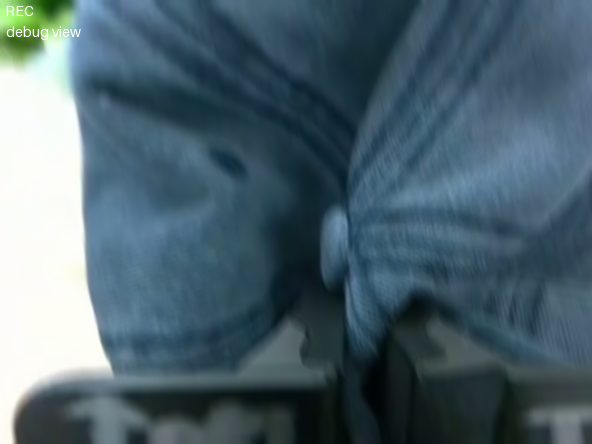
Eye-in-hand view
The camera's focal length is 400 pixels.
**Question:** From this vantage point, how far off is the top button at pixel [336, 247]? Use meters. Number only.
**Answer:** 0.089

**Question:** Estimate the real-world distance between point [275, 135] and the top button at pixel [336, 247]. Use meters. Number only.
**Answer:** 0.038

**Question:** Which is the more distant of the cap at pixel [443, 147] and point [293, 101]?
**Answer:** point [293, 101]

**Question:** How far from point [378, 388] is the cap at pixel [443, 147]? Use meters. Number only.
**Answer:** 0.053

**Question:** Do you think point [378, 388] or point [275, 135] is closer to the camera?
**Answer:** point [378, 388]

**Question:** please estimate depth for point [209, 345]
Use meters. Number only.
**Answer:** 0.100

